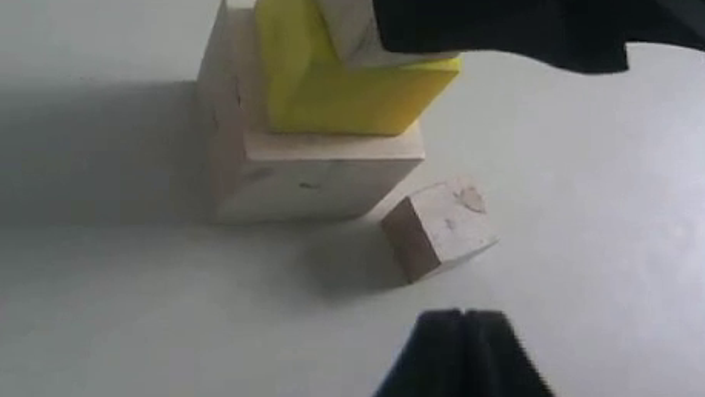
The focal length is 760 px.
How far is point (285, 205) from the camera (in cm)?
36.2
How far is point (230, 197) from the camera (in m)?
0.34
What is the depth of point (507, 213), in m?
0.45
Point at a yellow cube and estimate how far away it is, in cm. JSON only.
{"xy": [316, 96], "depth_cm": 29.0}
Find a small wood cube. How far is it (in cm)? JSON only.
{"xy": [439, 226], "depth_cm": 37.9}
